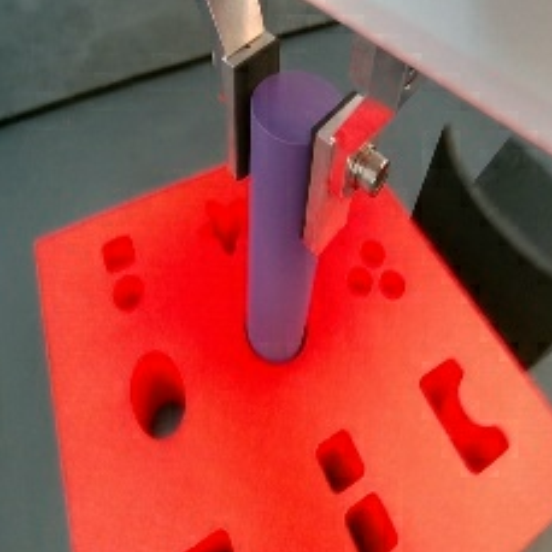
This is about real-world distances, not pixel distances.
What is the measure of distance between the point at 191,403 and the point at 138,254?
8.2cm

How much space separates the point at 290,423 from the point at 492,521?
0.315 ft

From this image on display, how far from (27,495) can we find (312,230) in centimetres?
20.0

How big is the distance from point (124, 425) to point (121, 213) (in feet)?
0.360

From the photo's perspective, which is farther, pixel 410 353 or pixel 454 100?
pixel 454 100

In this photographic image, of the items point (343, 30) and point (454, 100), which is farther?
point (343, 30)

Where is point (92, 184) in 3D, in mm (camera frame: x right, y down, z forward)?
(-160, -60, 321)

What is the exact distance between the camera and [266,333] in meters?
0.191

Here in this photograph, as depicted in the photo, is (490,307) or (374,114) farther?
(490,307)

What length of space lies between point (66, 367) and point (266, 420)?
0.107 m

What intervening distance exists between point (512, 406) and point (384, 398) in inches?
2.64

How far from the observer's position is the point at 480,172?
0.343 m

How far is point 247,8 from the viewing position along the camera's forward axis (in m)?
0.124

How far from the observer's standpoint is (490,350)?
0.215 metres

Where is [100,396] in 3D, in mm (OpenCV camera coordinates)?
(-89, 46, 187)

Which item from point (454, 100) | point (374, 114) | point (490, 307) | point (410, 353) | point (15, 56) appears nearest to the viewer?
point (374, 114)

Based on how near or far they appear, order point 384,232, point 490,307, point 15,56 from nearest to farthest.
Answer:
point 384,232 < point 490,307 < point 15,56

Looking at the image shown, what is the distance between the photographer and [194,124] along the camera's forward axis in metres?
0.366

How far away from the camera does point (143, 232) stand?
9.35 inches

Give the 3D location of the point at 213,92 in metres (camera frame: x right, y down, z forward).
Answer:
(-0.066, -0.144, 0.390)

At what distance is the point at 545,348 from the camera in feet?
0.807

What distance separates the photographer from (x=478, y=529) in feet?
0.566

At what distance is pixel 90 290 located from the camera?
0.215m
